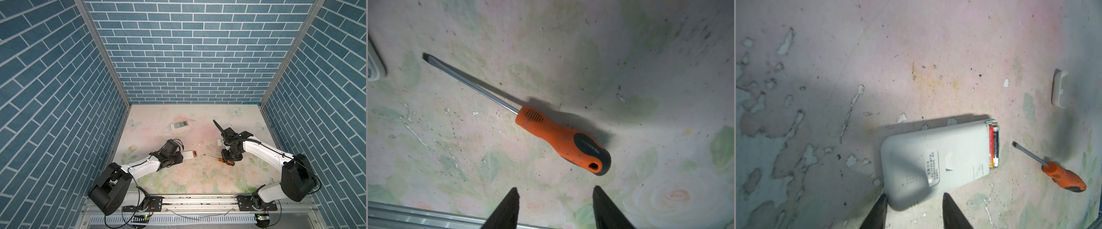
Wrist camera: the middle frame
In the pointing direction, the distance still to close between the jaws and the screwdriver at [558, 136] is 0.037 m.
